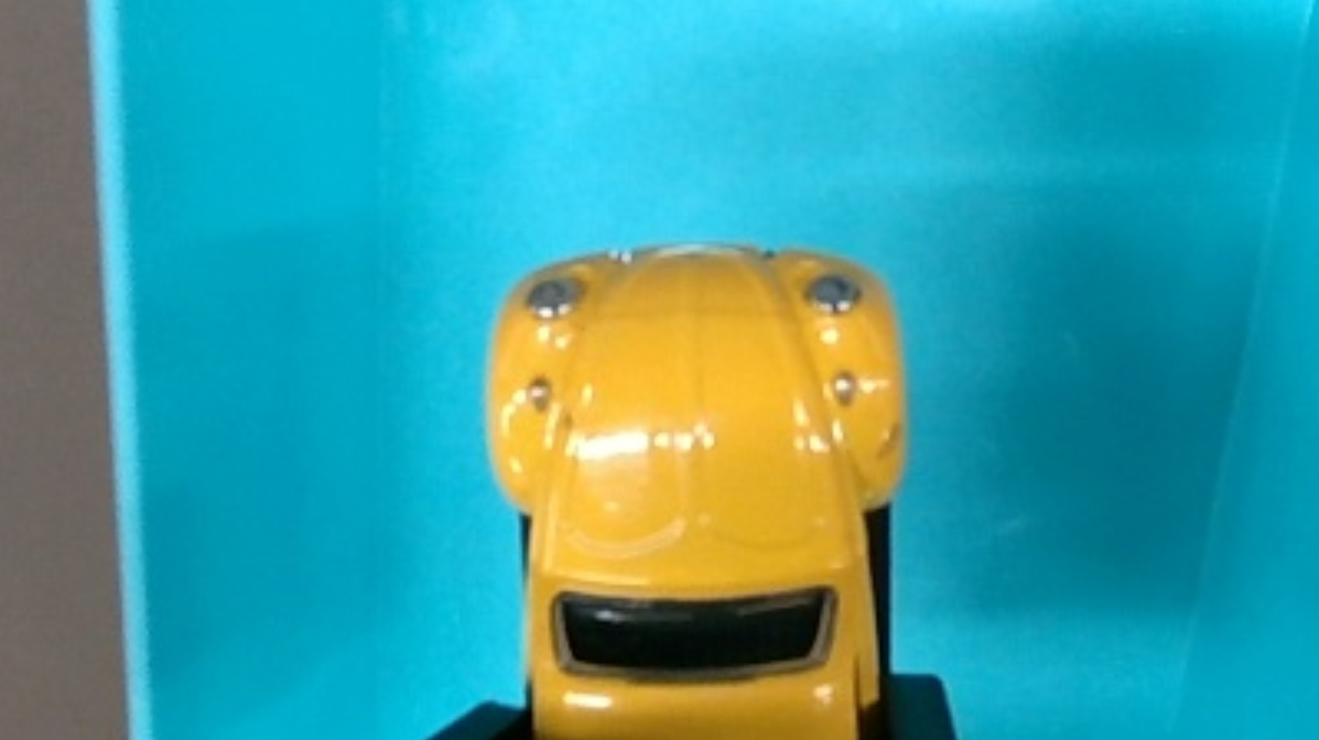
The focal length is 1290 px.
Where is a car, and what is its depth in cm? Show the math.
Position in the image: (699, 441)
Endpoints: (527, 662), (880, 662)
Apparent size = 880 - 527 = 353 px
Actual size ~ 3.8 cm
Distance = focal length * actual size / apparent size = 1290 * 3.8 / 353 = 13.9 cm
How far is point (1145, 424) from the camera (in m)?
0.32
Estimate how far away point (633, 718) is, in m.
0.14
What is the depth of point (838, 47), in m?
0.31
